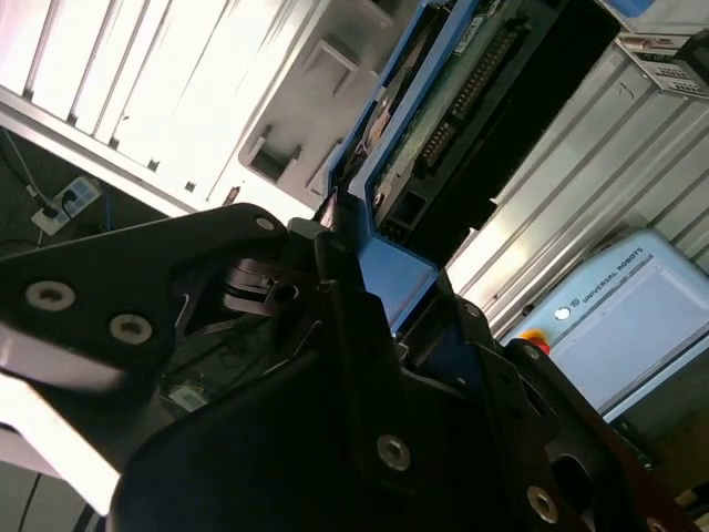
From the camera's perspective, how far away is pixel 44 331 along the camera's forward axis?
6.3 centimetres

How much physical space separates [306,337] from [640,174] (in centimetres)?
48.7

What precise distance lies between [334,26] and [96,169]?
26.5cm

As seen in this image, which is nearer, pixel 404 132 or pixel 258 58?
pixel 404 132

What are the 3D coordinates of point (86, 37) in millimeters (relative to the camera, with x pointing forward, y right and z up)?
(375, -230, 195)

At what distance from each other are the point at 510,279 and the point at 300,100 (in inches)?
12.16

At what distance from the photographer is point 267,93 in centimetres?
40.3

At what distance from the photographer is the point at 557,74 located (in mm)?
110

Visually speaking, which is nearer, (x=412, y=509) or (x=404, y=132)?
(x=412, y=509)

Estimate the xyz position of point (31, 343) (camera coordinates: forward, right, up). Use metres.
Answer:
(0.062, -0.046, -0.012)

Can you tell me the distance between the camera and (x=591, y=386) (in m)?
0.553

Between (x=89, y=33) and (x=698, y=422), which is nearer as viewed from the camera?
(x=89, y=33)

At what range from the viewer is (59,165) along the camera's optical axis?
1234mm

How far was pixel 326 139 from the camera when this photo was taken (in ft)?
1.356

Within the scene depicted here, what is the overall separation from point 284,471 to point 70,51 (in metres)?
0.450

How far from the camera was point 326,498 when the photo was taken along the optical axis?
0.205 ft

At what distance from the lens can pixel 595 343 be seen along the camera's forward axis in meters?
0.519

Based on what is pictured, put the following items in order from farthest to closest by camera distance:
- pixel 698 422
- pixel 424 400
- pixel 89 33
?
pixel 698 422
pixel 89 33
pixel 424 400

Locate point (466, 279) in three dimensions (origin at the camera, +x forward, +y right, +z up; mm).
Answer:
(511, 133, -20)

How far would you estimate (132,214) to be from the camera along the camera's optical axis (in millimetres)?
1317

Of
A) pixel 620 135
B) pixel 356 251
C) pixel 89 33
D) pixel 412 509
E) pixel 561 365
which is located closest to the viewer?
pixel 412 509

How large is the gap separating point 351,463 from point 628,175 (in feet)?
1.641
